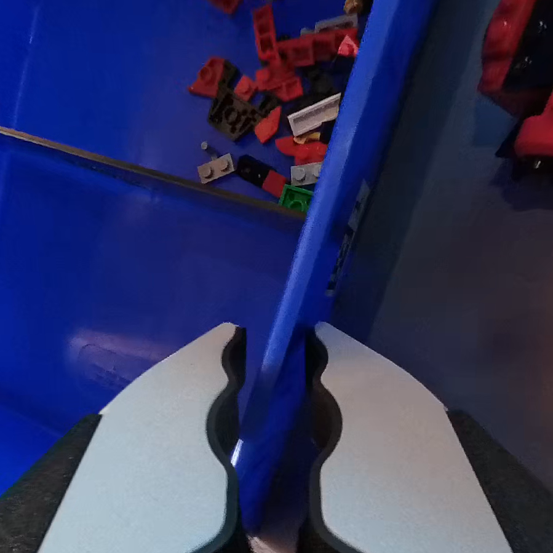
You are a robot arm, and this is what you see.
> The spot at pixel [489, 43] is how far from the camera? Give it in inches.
5.6 inches
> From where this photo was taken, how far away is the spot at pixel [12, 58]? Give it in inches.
10.2 inches
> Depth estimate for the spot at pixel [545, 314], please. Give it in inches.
5.2 inches
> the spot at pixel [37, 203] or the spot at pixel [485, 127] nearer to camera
The spot at pixel [485, 127]
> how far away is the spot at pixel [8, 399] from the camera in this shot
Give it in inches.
9.8 inches
